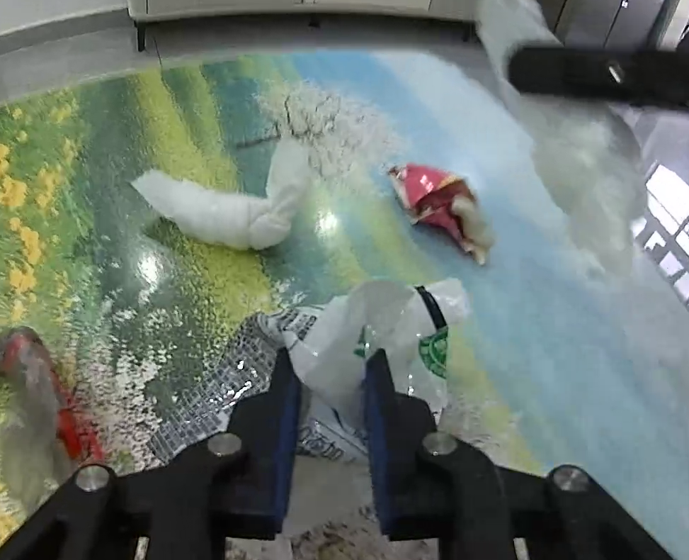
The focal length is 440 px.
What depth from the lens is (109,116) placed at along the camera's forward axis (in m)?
0.257

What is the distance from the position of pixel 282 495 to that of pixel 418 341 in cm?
6.8

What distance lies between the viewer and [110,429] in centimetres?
14.3

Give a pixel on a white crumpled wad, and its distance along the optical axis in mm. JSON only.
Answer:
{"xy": [225, 213], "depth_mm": 192}

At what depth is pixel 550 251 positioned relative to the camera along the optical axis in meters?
0.253

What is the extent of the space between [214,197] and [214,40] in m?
1.491

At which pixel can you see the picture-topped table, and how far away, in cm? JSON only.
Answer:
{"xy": [585, 407], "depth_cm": 18.7}

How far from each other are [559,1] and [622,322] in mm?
2111

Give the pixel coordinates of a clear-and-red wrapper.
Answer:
[6,359]

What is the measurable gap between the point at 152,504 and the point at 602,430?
201 millimetres

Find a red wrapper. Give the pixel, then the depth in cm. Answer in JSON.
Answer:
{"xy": [438, 202], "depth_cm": 22.6}

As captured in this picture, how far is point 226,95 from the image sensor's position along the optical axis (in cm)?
29.3

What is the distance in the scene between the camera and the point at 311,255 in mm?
215

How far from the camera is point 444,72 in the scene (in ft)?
1.264

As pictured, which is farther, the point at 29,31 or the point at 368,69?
the point at 29,31

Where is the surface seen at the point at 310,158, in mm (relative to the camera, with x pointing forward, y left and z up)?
(263, 21, 75)

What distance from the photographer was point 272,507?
0.068m

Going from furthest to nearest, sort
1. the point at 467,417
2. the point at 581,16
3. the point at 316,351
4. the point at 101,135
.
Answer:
the point at 581,16 → the point at 101,135 → the point at 467,417 → the point at 316,351

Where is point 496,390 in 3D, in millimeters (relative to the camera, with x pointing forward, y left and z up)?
(187, -69, -51)

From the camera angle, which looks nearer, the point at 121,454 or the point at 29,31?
the point at 121,454

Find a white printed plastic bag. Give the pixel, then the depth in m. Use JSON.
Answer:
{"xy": [395, 308], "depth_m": 0.129}

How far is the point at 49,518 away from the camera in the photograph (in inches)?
2.11
